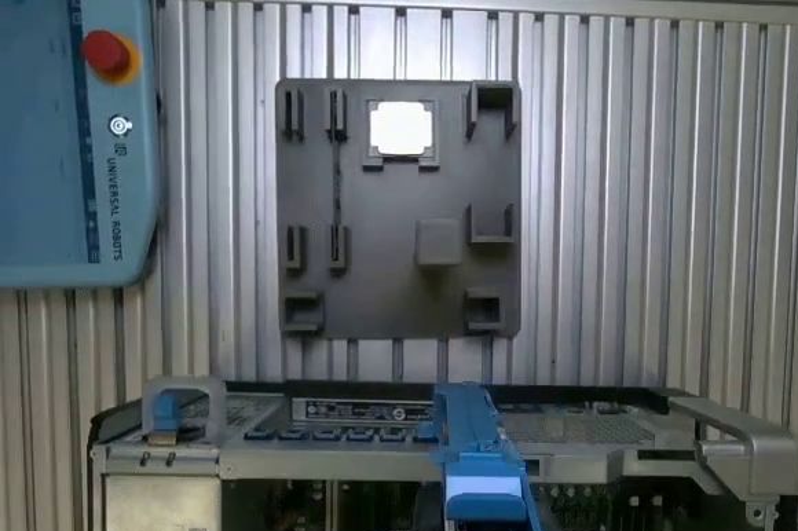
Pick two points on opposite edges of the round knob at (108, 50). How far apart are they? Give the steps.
Physical span ≈ 3.0 cm
Edge pixels: (92, 67), (120, 39)
Apparent span = √((120 − 92)² + (67 − 39)²) = 40 px
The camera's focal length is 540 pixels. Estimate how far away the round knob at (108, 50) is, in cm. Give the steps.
Depth = focal length × physical span / apparent span = 540 × 3.0 / 40 = 40.5 cm
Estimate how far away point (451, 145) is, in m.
0.46
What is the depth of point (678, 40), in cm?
47.0
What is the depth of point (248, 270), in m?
0.46
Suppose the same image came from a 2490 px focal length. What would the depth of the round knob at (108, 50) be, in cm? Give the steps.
Depth = focal length × physical span / apparent span = 2490 × 3.0 / 40 = 186.8 cm
